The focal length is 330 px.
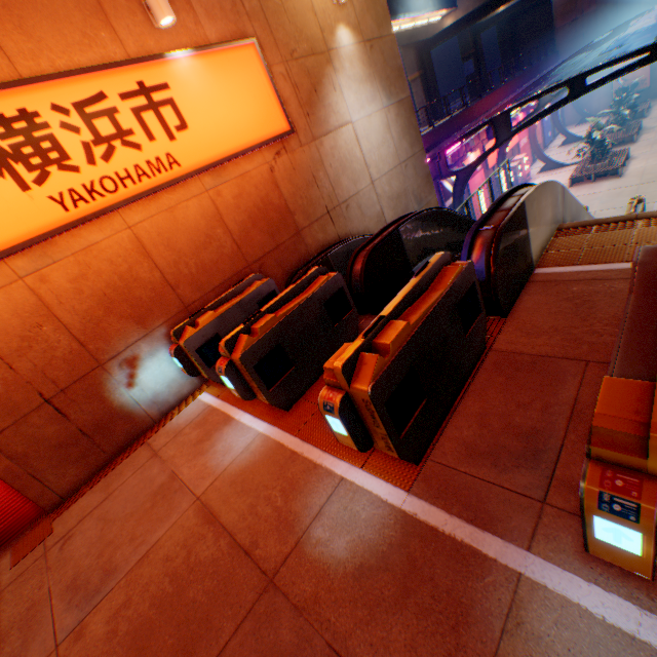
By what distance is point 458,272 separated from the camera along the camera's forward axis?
3242mm

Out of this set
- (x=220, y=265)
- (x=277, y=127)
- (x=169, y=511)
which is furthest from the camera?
(x=277, y=127)

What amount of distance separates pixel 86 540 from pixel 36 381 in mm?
2169

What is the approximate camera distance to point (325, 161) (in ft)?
25.2

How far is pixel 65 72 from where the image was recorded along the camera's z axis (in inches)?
169

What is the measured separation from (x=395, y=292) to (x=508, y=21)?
65.3 m

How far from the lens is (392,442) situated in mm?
2631

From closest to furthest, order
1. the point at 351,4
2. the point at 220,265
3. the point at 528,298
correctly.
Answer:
the point at 528,298 → the point at 220,265 → the point at 351,4

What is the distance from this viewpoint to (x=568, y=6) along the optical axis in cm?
3109

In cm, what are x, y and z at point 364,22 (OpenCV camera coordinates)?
(92, -772, 827)

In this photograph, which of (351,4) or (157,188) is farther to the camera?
(351,4)

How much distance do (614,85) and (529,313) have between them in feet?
145

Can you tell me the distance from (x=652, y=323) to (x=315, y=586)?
9.34ft

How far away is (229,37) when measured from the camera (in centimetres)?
595

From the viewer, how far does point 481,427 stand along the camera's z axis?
296cm

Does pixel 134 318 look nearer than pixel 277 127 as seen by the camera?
Yes

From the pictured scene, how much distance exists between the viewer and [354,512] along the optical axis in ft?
9.15

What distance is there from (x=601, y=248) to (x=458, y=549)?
172 inches

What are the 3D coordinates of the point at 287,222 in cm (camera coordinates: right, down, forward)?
(-87, -228, 706)

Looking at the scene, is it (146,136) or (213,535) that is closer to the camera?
(213,535)

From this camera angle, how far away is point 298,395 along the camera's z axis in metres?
4.41

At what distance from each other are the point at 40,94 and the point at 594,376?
699 centimetres

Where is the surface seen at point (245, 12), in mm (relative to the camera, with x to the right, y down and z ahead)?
(-1542, -5889, 6129)
